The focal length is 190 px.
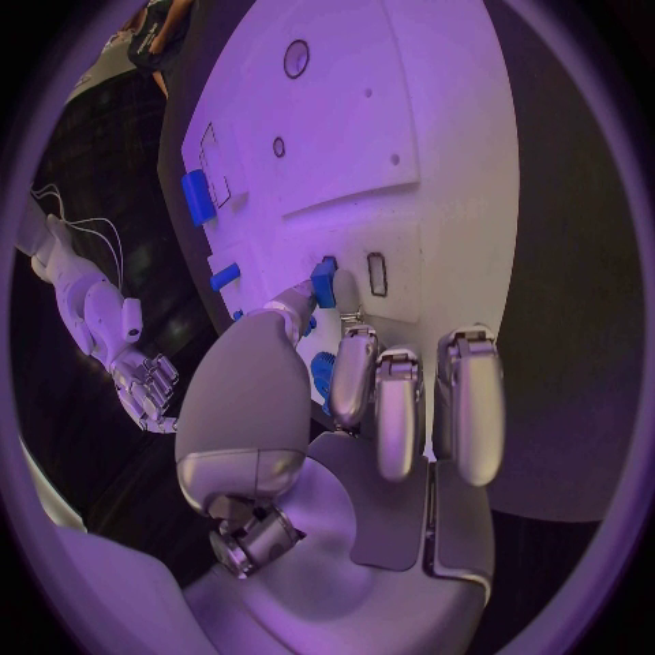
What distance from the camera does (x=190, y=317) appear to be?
39.01 inches

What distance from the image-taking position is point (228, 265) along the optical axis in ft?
0.743

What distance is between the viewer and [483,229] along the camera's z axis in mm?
69

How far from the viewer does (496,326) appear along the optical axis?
8.4 centimetres

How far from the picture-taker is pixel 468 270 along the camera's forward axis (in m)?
0.083

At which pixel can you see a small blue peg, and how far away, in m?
[324,283], 0.119 m

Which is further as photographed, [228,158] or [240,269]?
[240,269]

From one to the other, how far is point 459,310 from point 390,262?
47mm

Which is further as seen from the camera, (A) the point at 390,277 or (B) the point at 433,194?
(A) the point at 390,277

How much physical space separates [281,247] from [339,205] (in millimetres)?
65

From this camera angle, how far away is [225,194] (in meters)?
0.145

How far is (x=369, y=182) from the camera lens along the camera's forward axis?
0.285ft

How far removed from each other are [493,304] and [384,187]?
8.1 cm

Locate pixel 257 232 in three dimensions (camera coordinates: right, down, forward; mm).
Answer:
(-75, -79, 175)

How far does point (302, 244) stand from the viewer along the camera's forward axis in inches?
5.44

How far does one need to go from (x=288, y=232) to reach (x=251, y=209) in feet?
0.180

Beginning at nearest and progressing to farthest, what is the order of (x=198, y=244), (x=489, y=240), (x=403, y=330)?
(x=489, y=240) < (x=403, y=330) < (x=198, y=244)

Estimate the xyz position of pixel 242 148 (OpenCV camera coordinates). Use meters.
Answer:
(-0.082, -0.135, 0.132)
